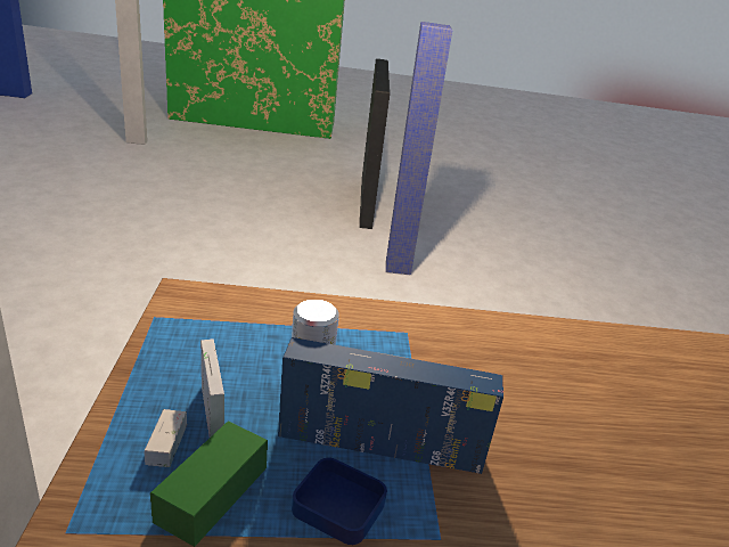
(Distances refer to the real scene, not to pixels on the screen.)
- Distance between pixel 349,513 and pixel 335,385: 0.132 meters
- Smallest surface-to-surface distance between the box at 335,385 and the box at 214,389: 0.061 meters
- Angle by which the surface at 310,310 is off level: 0°
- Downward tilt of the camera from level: 31°
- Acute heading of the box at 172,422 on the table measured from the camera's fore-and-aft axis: 1°
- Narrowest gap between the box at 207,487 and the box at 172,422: 0.034 meters
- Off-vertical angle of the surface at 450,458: 0°
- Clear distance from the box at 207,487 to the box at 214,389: 0.011 meters
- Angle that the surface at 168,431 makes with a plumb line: 90°
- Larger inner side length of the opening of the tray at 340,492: 0.078 meters
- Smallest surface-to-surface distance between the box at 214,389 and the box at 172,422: 0.022 meters
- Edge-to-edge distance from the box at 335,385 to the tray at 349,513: 0.036 meters
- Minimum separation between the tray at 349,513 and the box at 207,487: 0.051 meters
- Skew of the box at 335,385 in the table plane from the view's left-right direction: 9°
